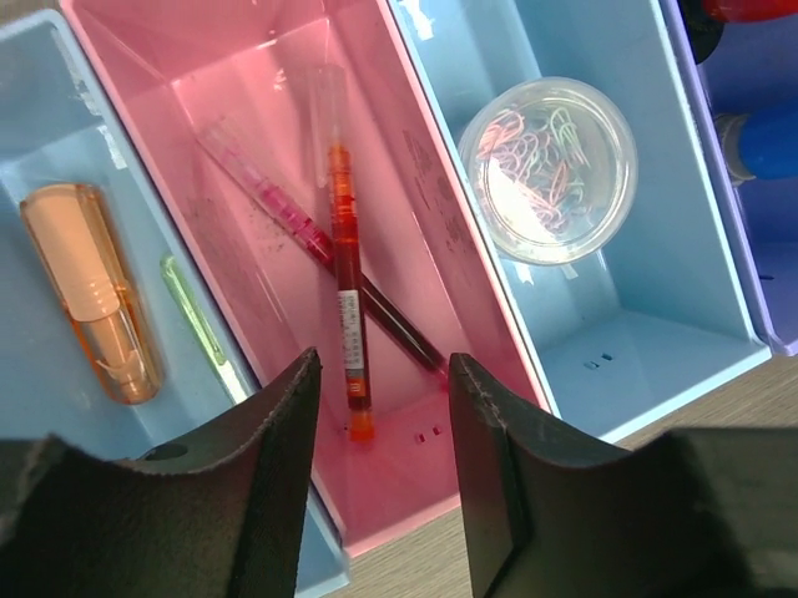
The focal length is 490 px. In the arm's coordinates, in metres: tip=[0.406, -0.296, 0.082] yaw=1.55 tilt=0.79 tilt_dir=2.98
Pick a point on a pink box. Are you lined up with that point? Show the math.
Pink box: at (181, 65)
Going straight down, the gripper lands at: (369, 331)
Error right in the image ≈ -0.068 m
Error up in the image ≈ 0.100 m
Image right, in the arm's axes = (cos(yaw), sin(yaw)) = (cos(1.55), sin(1.55)) = (0.021, 1.000)
Image up, in the arm's axes = (-sin(yaw), cos(yaw)) = (-1.000, 0.021)
Move = error right × image right + error up × image up = -0.068 × (0.021, 1.000) + 0.100 × (-1.000, 0.021) = (-0.101, -0.066) m
New position = tip + move = (0.406, -0.296) + (-0.101, -0.066) = (0.305, -0.362) m
Length of the move = √((-0.101)² + (-0.066)²) = 0.121 m
Lined up (within 0.02 m)? 0.121 ≥ 0.02, so no
